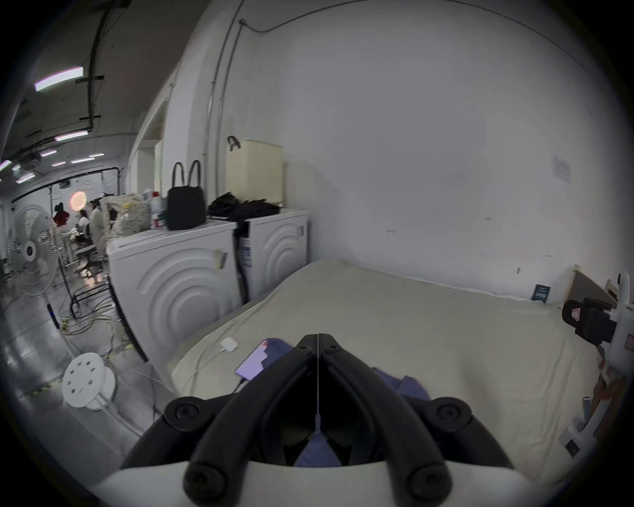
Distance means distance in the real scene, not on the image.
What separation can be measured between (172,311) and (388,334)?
0.834 metres

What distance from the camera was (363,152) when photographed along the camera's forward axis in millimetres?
1154

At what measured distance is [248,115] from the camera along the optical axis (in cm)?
156.7

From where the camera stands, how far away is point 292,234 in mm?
1231

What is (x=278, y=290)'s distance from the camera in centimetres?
88.3

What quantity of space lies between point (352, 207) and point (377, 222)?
0.209 m

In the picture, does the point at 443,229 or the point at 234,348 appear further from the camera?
the point at 443,229

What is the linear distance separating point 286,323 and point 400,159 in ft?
3.800

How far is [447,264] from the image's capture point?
1042mm

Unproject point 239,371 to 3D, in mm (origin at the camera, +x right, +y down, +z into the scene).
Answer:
(-225, 340, 445)

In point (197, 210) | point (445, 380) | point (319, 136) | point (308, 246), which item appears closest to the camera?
point (445, 380)

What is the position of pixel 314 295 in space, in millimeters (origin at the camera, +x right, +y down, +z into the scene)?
(-11, 190, 859)

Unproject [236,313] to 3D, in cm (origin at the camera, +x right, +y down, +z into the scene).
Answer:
(-33.4, 24.7, 71.1)

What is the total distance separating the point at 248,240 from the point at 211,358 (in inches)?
23.12

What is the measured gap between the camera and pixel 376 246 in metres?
1.285

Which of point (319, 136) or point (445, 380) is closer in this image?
point (445, 380)

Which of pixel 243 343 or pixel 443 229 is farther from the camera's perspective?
pixel 443 229

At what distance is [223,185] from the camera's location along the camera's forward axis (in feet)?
5.107

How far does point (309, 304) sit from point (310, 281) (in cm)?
20.9

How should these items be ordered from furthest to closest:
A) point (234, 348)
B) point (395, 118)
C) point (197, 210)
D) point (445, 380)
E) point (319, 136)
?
1. point (319, 136)
2. point (395, 118)
3. point (197, 210)
4. point (234, 348)
5. point (445, 380)

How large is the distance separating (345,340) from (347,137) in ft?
4.203

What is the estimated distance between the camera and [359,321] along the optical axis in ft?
2.253

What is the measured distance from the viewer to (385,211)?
1.193 metres
